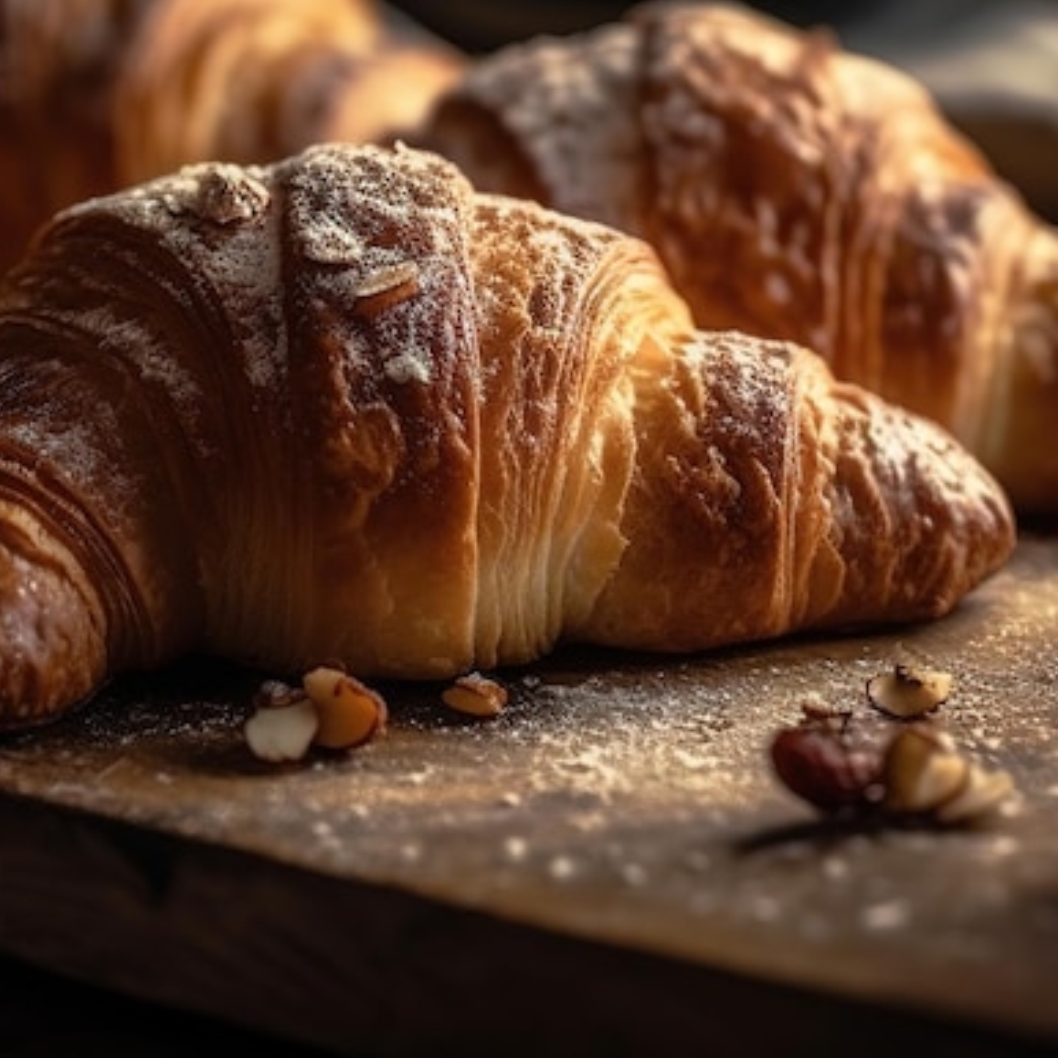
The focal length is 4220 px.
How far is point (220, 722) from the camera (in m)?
0.48
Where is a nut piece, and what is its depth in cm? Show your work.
Position in the image: (941, 779)
Endpoints: (886, 757), (1010, 807)
Size in the image = sqrt((1010 - 886)**2 + (807 - 757)**2) = 134 px
Actual size ~ 1.4 cm
Distance from the camera = focal length * actual size / size in the image = 4220 * 1.4 / 134 = 44.1 cm
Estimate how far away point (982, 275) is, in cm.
55.0
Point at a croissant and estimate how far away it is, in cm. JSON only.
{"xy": [363, 459], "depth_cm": 47.9}
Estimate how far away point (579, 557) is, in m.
0.49
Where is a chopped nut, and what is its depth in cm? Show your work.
Position in the image: (829, 763)
Endpoints: (774, 738), (881, 785)
Size in the image = sqrt((881 - 774)**2 + (785 - 738)**2) = 117 px
Actual size ~ 1.2 cm
Distance from the camera = focal length * actual size / size in the image = 4220 * 1.2 / 117 = 43.3 cm
